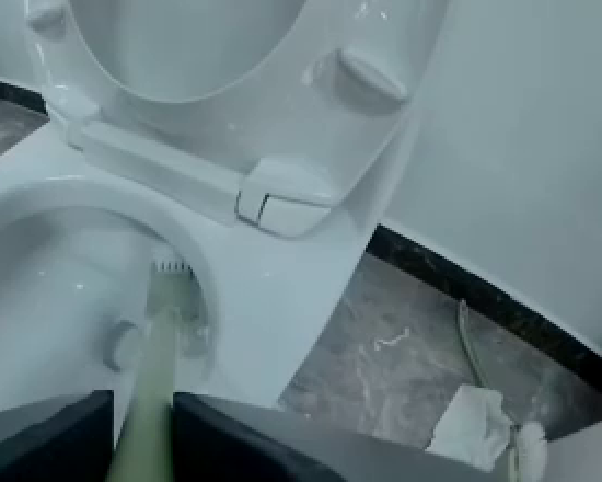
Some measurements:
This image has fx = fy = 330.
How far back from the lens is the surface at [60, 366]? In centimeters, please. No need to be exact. ~34cm
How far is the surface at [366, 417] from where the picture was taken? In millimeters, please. ~618mm
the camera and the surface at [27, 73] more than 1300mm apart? no
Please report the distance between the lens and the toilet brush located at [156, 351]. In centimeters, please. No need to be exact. ~13cm
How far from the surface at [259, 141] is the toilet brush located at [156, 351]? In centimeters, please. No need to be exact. ~17cm
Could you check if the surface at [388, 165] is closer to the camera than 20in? yes
